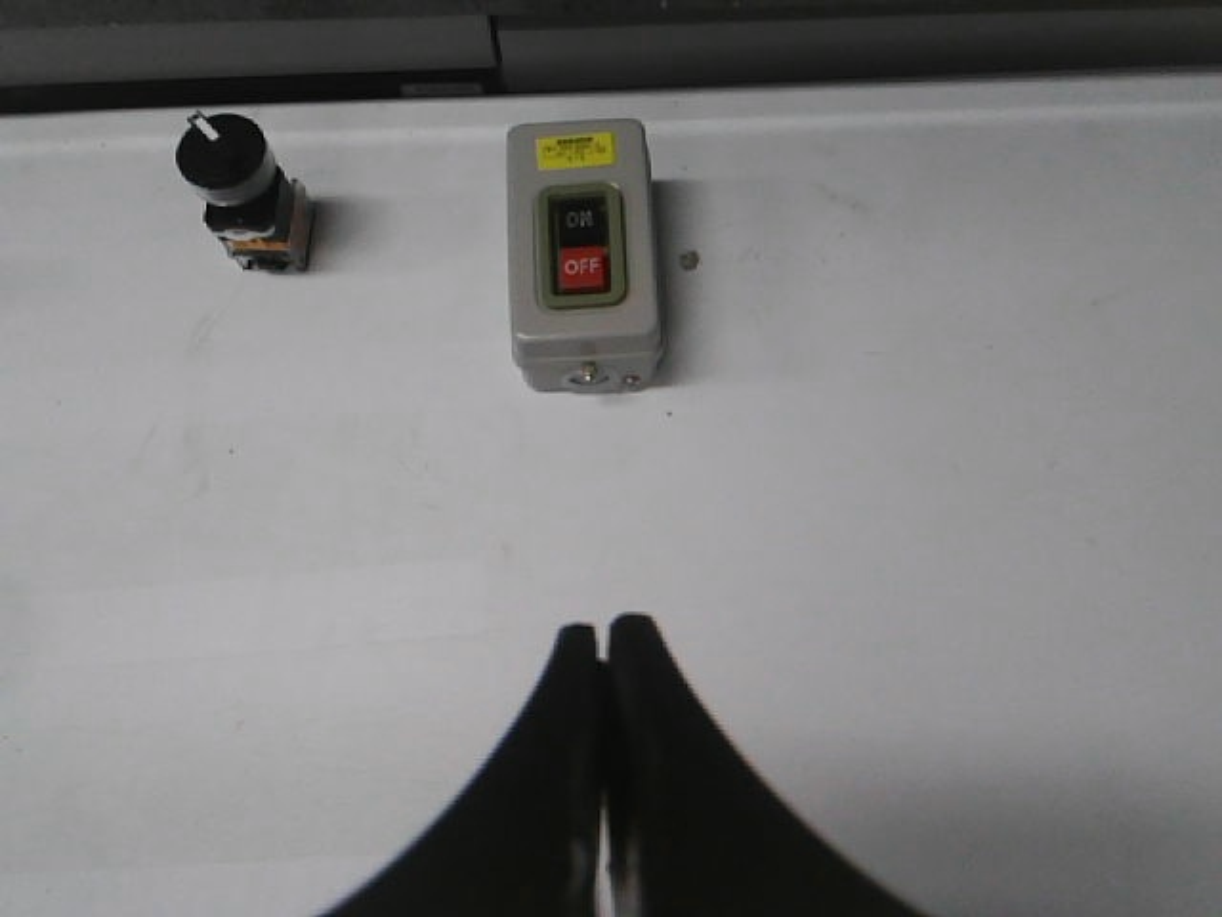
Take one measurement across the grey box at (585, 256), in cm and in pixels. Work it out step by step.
Physical span ≈ 5.5 cm
Endpoints: (510, 262), (653, 252)
Span in the image = sqrt((653 - 510)^2 + (262 - 252)^2) = 143 px
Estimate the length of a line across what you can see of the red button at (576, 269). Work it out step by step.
Physical span ≈ 1.8 cm
Endpoints: (558, 269), (606, 269)
Span in the image = 606 - 558 = 48 px
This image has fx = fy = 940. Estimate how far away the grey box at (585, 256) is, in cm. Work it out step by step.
Distance = focal length * physical span / span in the image = 940 * 5.5 / 143 = 36.2 cm
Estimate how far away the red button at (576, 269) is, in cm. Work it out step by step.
Distance = focal length * physical span / span in the image = 940 * 1.8 / 48 = 35.2 cm
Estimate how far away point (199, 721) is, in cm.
35.1
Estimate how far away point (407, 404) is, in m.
0.396
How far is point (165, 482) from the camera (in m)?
0.386
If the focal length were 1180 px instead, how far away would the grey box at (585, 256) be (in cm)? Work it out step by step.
Distance = focal length * physical span / span in the image = 1180 * 5.5 / 143 = 45.4 cm
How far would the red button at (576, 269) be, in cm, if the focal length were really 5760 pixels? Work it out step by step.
Distance = focal length * physical span / span in the image = 5760 * 1.8 / 48 = 216.0 cm
